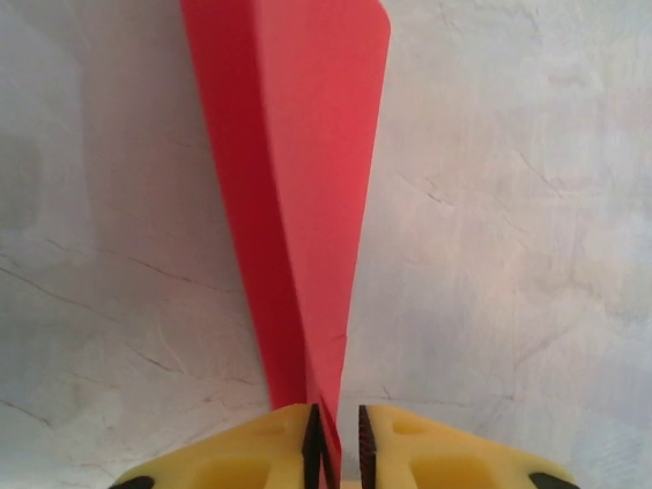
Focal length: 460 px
In this image, the depth of pixel (577, 373) is roughly 0.282 metres.
Checking pixel (450, 29) against pixel (548, 133), the one with less depth is pixel (450, 29).
The camera sees pixel (172, 305) at a depth of 0.119 metres.
Measured in 3D, the distance from pixel (172, 305) to pixel (577, 373) is 0.267 metres.
Measured in 3D, the distance from pixel (234, 79) to pixel (450, 29) is 0.098 metres.
A string stretched from pixel (247, 449) to pixel (536, 405) would measure 0.234 metres.
